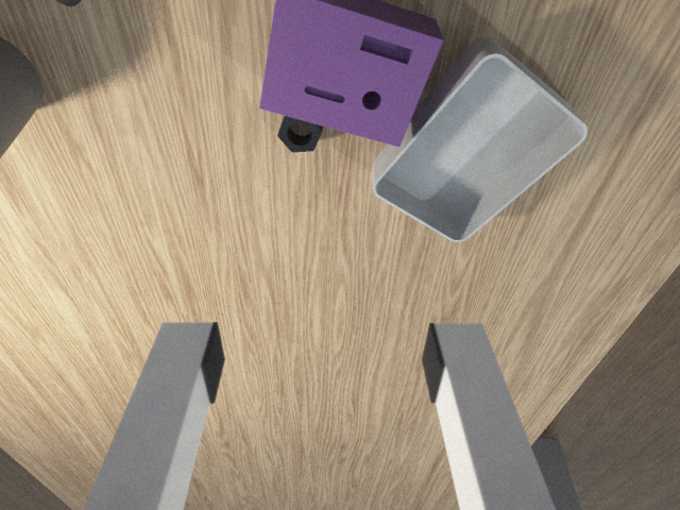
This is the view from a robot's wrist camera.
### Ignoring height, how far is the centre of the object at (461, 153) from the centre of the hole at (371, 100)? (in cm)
~10cm

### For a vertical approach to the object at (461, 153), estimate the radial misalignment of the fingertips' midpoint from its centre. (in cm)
~12cm

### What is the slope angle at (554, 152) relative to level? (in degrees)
~90 degrees

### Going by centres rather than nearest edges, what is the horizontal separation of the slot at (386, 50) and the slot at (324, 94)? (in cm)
~5cm

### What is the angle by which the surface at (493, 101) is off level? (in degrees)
~0 degrees

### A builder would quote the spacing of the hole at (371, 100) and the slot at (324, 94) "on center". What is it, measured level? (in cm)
~3cm

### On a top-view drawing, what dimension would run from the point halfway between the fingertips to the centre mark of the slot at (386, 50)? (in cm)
~3cm

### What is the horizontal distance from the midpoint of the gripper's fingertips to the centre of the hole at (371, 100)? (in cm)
~3cm

